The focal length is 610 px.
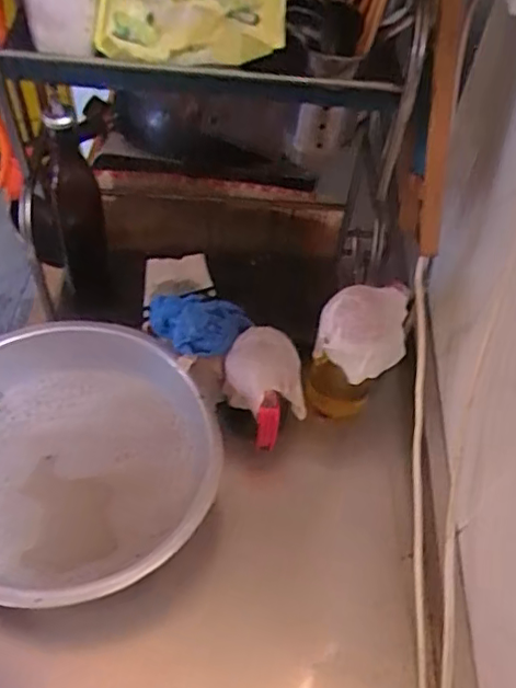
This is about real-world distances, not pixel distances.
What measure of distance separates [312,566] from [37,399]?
478 millimetres

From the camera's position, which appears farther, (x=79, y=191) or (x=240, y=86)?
(x=79, y=191)

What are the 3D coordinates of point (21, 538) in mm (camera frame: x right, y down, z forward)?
(-246, 202, 620)

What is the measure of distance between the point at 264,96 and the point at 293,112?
3.5 centimetres

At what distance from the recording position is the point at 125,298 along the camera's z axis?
81.5 centimetres

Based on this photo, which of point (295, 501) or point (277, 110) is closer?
point (277, 110)

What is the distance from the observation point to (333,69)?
0.61m

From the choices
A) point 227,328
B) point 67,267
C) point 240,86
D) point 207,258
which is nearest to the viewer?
point 240,86

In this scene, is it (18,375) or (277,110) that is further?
(18,375)

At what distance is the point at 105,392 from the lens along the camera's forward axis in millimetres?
721

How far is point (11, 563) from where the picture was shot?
0.60 m

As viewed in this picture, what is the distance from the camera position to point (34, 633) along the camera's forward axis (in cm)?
78.7

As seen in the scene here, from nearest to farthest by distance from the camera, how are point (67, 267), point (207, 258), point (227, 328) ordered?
1. point (227, 328)
2. point (67, 267)
3. point (207, 258)

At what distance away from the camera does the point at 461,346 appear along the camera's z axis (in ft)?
2.47

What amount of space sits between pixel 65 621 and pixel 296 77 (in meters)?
0.73

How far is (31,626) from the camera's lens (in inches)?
31.18

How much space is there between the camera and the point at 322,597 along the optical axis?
0.89 m

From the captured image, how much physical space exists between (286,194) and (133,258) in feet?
0.79

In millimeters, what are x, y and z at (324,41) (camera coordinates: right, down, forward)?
(58, -262, 554)

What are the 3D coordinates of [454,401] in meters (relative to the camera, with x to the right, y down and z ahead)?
(0.251, 0.074, 0.771)

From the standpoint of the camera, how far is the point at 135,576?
21.93 inches

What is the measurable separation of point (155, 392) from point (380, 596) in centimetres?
47.8

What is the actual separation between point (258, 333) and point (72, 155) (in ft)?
0.93
